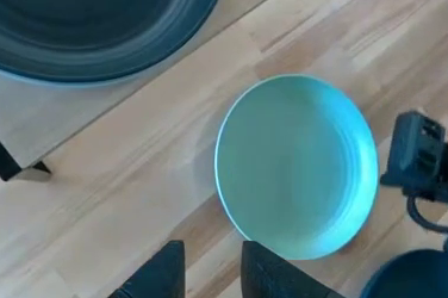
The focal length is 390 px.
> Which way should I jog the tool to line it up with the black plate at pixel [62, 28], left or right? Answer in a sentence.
Relative to the end effector, the black plate at pixel [62, 28] falls on the left.
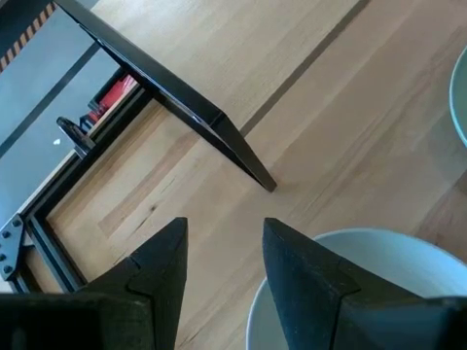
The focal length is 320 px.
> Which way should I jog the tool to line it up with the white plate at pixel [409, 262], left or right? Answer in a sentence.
Relative to the end effector, the white plate at pixel [409, 262] falls on the right.
